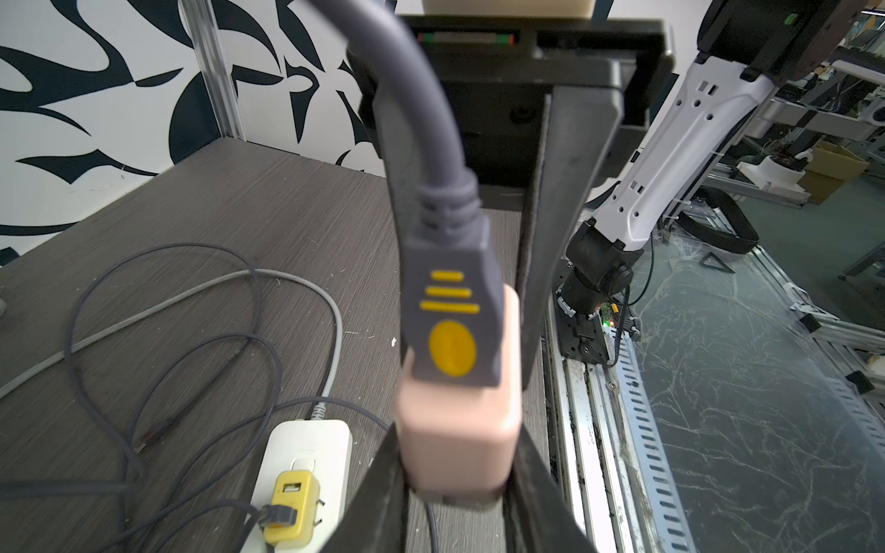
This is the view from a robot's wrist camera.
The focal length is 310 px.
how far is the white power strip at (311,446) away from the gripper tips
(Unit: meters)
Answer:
0.261 m
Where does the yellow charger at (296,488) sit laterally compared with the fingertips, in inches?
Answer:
4.6 in to the left
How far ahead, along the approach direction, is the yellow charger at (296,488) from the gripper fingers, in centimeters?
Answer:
7.6 cm
